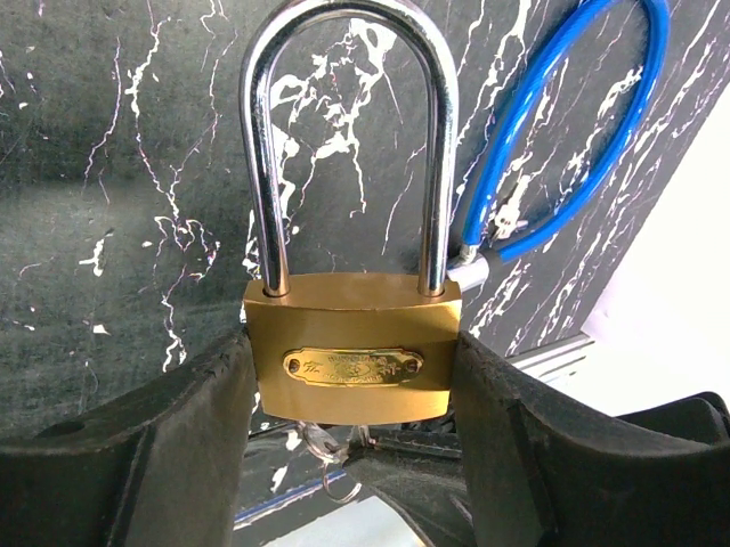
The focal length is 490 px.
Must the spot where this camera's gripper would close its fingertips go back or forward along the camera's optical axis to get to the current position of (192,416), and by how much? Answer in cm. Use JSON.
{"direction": "back", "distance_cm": 6.4}

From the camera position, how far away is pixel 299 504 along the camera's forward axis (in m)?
0.40

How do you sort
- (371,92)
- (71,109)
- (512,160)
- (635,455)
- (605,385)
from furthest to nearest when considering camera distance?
(605,385) → (512,160) → (371,92) → (71,109) → (635,455)

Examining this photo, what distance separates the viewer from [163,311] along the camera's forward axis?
22.2 cm

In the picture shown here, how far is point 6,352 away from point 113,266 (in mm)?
51

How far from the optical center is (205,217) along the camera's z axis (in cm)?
21.0

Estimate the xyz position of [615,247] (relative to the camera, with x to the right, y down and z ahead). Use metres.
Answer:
(0.289, -0.029, 0.569)

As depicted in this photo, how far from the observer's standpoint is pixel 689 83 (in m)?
0.46

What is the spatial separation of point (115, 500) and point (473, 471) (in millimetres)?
77

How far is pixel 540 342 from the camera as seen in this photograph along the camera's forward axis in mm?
579

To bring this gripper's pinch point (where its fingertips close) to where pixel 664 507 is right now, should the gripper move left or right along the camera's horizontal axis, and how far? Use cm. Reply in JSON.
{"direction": "right", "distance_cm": 3.3}

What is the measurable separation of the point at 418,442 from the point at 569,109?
28.0 centimetres

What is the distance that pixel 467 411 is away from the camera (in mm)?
117

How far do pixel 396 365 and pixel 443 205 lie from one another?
0.144ft

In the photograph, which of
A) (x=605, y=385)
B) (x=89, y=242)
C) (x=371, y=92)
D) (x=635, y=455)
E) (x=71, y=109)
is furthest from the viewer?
(x=605, y=385)

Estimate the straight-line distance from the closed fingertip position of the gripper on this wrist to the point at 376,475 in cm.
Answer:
5.7

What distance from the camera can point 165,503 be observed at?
73 mm

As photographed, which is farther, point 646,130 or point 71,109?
point 646,130

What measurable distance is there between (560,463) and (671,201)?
0.65 metres

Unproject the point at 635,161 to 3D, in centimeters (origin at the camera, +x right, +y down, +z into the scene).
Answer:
(26.0, -10.8, 47.4)

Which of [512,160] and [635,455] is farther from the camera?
[512,160]

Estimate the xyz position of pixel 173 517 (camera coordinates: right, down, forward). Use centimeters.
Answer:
(-3.0, 3.9, 7.7)

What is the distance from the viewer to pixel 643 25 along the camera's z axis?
1.164 ft

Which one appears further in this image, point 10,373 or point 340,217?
point 340,217

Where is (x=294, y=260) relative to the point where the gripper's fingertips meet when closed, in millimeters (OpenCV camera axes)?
(-33, -26, 108)

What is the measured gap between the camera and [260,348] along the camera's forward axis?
0.429 feet

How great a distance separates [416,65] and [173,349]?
7.12 inches
